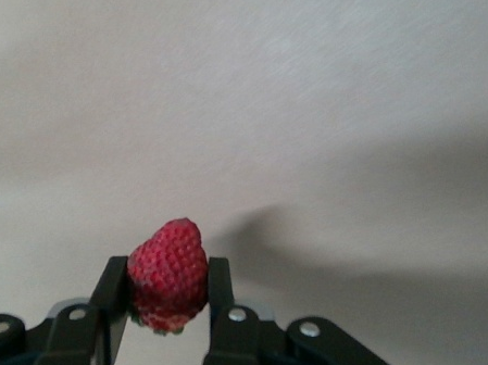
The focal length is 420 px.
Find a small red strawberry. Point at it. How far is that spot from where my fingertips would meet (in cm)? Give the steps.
Where the fingertips would meet: pixel (170, 282), depth ≈ 16.4 cm
Small red strawberry: pixel (167, 266), depth ≈ 14.0 cm
Ahead = object depth - fingertip depth = 14.0 - 16.4 = -2.4 cm
Right of the fingertips ≈ 0.1 cm
Down from the fingertips ≈ -1.4 cm
Distance = sqrt(ahead^2 + right^2 + down^2) = sqrt((-2.4)^2 + 0.1^2 + (-1.4)^2) = 2.8 cm
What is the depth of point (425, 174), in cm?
15.3
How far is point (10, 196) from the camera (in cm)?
26.2
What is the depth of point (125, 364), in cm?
22.9
